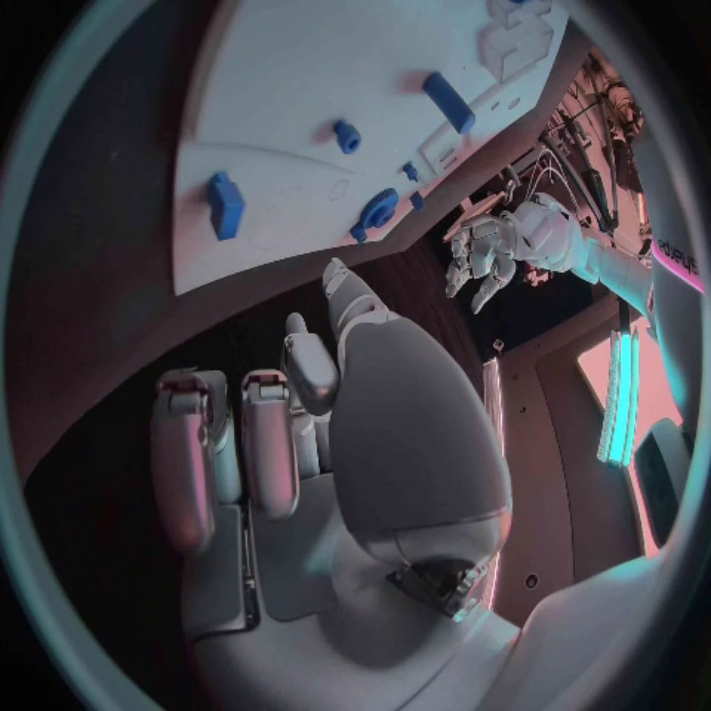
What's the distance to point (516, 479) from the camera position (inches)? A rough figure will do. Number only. 50
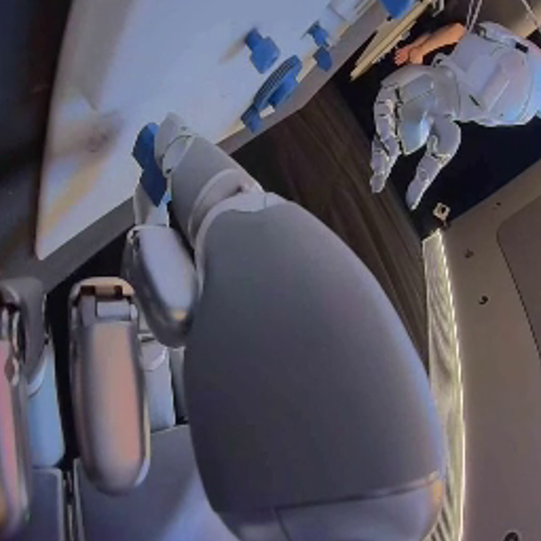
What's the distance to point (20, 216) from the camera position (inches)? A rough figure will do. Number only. 4
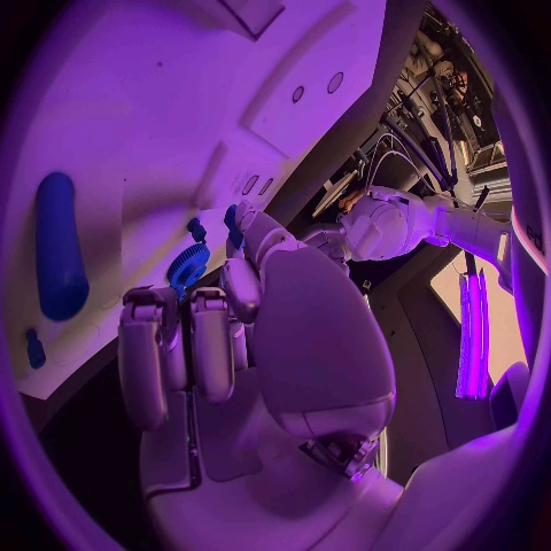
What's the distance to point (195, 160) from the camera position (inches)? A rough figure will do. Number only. 3
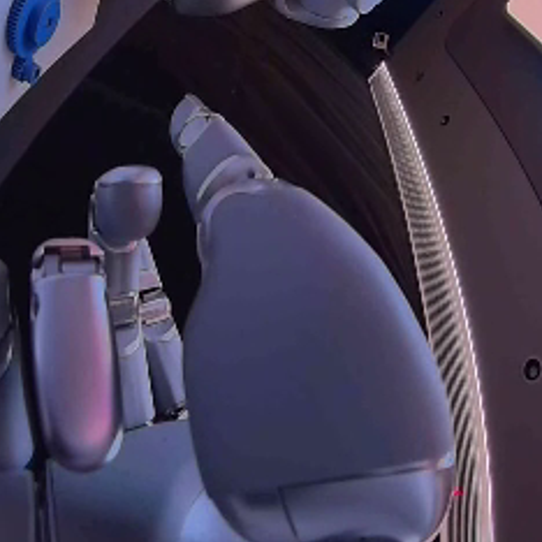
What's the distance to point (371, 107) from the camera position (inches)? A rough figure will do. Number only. 105
